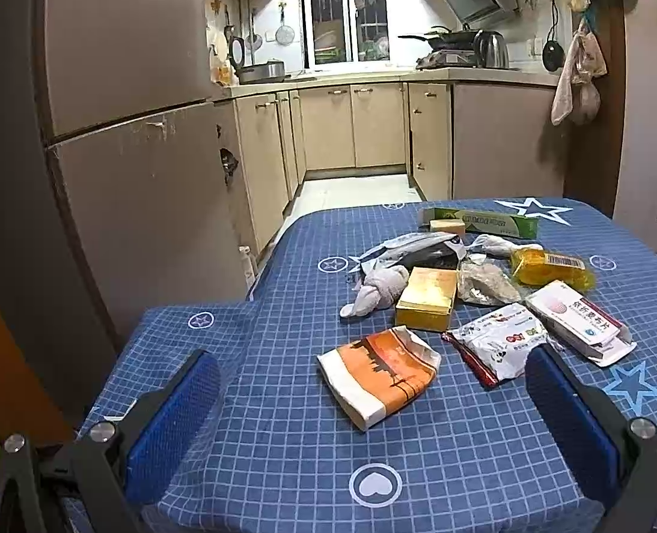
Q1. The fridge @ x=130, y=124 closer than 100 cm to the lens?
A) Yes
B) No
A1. A

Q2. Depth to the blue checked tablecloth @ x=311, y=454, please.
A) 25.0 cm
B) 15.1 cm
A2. A

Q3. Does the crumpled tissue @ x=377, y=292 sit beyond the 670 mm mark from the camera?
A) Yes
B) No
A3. B

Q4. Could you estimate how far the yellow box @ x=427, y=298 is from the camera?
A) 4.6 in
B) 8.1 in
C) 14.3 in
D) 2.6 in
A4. C

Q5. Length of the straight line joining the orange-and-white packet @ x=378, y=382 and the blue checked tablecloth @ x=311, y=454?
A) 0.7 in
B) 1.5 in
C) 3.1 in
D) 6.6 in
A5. C

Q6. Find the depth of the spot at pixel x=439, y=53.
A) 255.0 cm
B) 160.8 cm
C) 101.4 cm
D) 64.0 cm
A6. B

